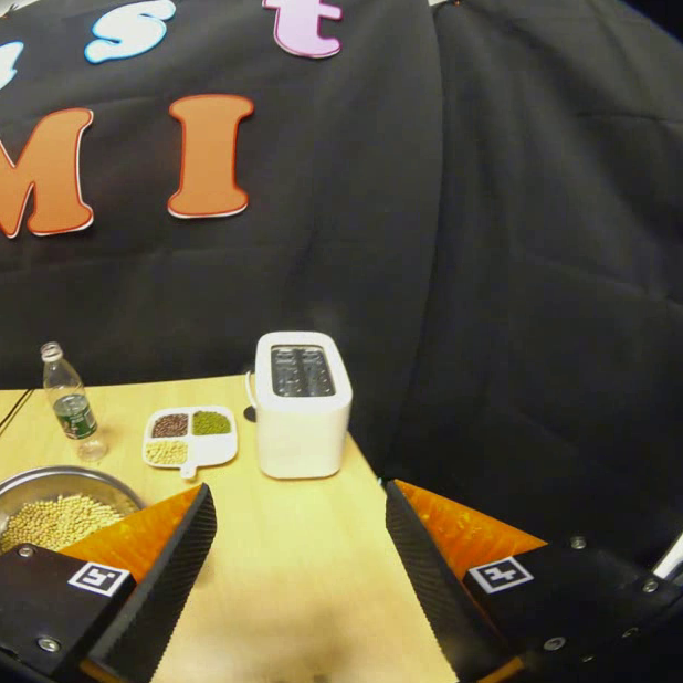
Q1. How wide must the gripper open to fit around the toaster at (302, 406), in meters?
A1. about 0.117 m

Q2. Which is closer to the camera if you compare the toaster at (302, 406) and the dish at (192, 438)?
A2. the toaster

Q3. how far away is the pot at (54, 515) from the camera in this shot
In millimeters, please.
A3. about 318 mm

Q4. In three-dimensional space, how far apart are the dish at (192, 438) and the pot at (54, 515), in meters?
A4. about 0.274 m

